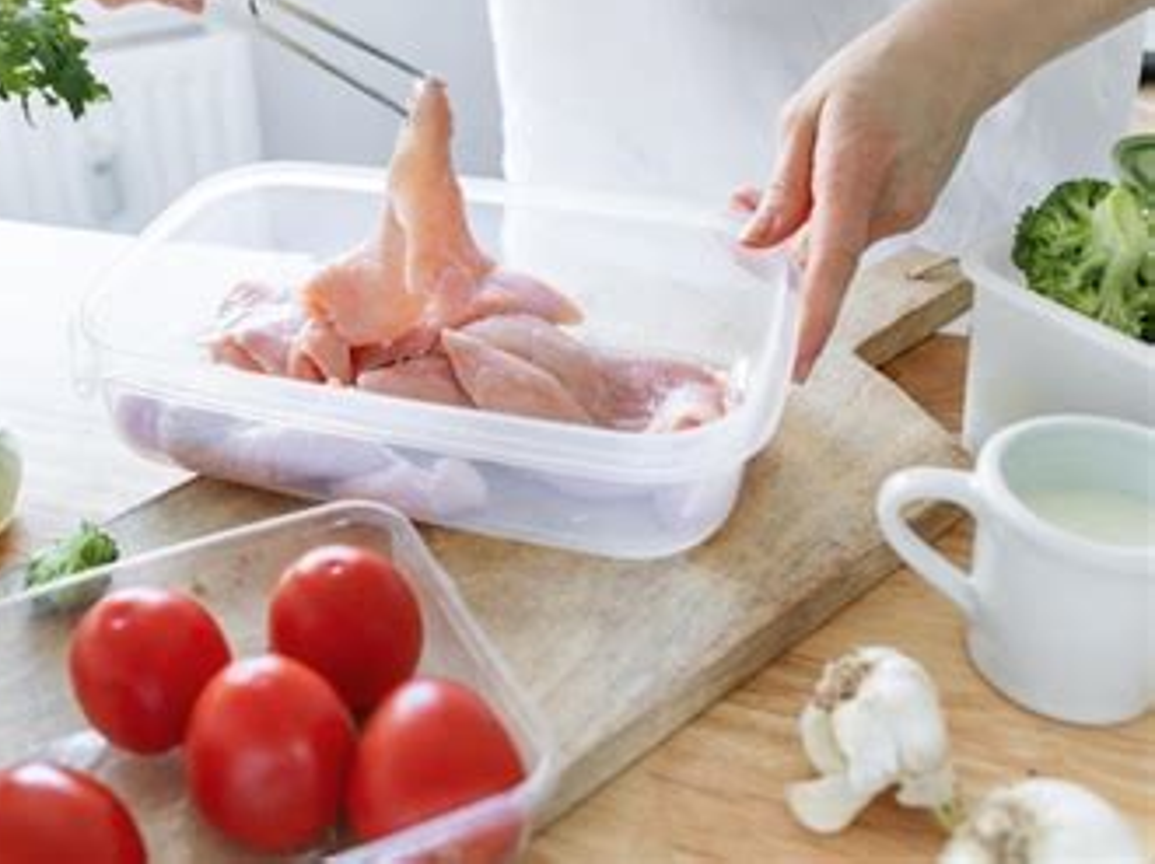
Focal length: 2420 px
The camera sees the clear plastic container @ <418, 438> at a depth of 0.934 meters.
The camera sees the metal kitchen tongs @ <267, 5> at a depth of 1.102 meters.
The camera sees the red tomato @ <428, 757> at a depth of 0.790 meters.
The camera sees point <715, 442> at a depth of 0.901 meters.
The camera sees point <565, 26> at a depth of 1.243 meters.
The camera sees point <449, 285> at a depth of 1.012 meters.
